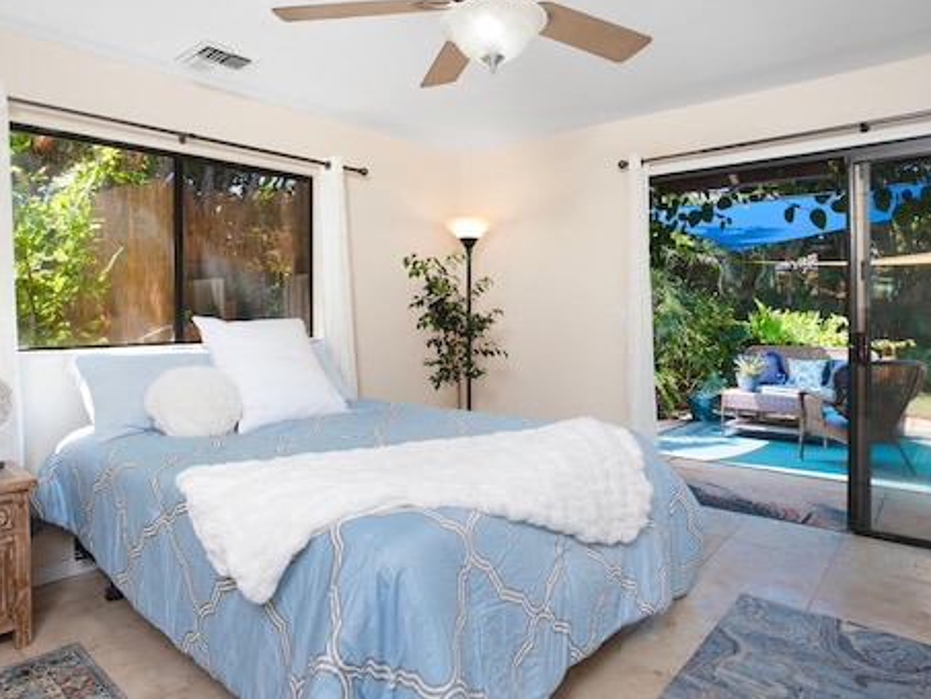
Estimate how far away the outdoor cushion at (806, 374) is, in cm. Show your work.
Edges: (787, 373), (829, 373)
Physical size ≈ 37.7 cm
Apparent size = 829 - 787 = 42 px
Focal length ≈ 630 px
Distance from the camera = focal length * physical size / apparent size = 630 * 37.7 / 42 = 565.5 cm
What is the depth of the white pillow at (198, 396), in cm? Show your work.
Edges: (143, 402), (241, 402)
Physical size ≈ 39.2 cm
Apparent size = 241 - 143 = 98 px
Distance from the camera = focal length * physical size / apparent size = 630 * 39.2 / 98 = 252.0 cm
